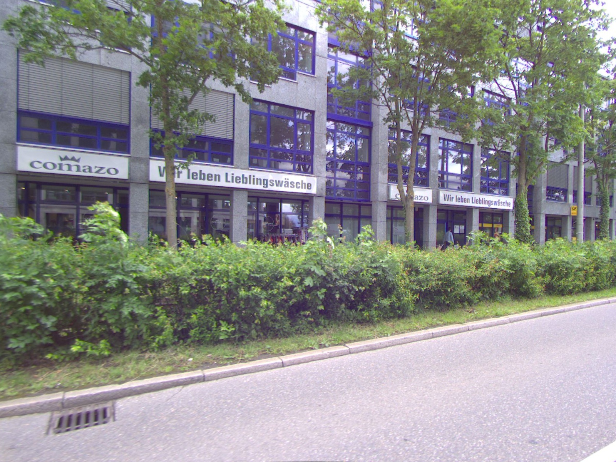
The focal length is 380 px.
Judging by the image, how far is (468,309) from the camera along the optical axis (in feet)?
23.6

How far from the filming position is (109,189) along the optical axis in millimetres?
15435

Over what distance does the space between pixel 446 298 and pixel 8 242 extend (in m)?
6.76

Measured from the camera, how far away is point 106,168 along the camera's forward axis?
1281cm

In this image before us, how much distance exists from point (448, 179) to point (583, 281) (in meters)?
12.7

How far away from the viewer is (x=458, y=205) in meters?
22.5

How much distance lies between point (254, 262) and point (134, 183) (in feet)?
32.8

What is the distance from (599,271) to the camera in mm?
10462

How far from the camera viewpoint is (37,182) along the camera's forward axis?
46.7 ft

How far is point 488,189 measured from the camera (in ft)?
78.4

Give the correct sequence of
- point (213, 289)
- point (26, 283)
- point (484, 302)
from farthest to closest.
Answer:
point (484, 302), point (213, 289), point (26, 283)

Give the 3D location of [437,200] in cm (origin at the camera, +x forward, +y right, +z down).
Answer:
(2103, 725, -161)

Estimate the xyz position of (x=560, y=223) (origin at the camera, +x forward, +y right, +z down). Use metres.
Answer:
(28.76, 19.40, -0.57)

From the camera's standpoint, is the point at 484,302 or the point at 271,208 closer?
the point at 484,302

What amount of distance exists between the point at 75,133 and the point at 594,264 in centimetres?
1614

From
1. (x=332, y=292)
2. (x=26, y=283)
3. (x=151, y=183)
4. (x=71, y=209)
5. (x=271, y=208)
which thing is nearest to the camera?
(x=26, y=283)

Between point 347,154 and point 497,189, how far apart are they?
1054 centimetres

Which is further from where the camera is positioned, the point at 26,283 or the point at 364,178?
the point at 364,178

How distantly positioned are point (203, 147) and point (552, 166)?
84.5 feet

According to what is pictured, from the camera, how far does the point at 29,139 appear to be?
12.1 m

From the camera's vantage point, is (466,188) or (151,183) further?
(466,188)

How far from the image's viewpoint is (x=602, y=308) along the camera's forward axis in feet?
26.6

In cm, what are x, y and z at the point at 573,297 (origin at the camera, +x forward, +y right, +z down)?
(883, 628, 149)
